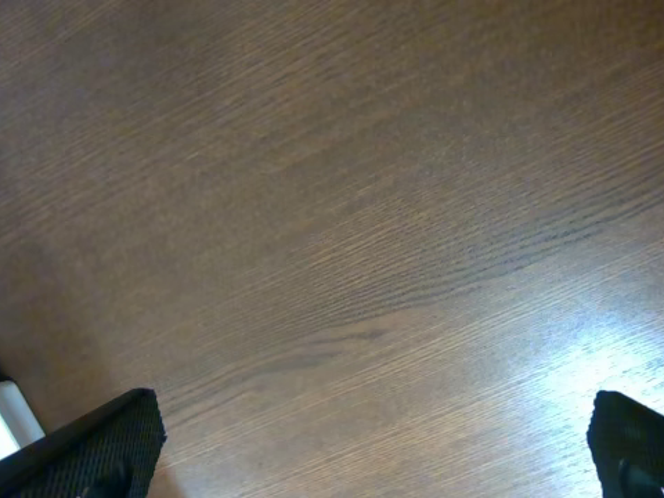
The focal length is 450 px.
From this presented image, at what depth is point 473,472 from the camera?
0.323 metres

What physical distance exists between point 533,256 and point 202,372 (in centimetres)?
25.0

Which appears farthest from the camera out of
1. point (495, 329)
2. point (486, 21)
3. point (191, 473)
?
point (191, 473)

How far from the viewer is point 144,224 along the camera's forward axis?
12.84 inches

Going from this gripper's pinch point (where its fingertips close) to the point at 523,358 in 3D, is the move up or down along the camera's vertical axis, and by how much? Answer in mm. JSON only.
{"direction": "down", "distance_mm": 43}

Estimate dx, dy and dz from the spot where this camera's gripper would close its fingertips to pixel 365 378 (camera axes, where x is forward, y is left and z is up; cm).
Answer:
(22.8, -1.7, -5.9)

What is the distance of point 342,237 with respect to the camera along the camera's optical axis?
1.016ft

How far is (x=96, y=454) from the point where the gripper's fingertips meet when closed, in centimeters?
5.0

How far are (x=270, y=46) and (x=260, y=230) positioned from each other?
12.2 cm

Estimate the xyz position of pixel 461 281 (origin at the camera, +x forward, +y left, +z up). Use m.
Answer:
(0.303, -0.090, -0.022)

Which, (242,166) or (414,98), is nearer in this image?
(414,98)

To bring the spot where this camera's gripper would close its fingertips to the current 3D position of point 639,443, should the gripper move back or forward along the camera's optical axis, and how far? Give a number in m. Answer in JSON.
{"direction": "back", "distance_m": 0.022}

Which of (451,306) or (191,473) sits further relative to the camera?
(191,473)

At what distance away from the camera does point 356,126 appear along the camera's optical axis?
29.7 centimetres

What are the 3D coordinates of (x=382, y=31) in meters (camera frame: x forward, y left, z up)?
(0.286, -0.033, 0.141)

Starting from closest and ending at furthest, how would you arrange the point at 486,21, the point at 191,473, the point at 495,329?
the point at 486,21 → the point at 495,329 → the point at 191,473

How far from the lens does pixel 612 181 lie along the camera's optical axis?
0.281 meters

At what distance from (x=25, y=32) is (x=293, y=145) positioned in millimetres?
195

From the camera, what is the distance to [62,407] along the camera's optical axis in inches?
14.04

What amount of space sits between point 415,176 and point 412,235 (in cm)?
4.0

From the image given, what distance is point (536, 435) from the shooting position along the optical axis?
0.313m

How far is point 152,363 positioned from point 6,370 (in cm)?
11.4

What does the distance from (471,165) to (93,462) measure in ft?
0.877

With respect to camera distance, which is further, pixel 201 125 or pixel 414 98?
pixel 201 125

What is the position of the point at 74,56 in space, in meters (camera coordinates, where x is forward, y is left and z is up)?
(0.315, 0.172, 0.130)

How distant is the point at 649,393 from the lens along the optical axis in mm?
298

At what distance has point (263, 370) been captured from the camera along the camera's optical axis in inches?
13.05
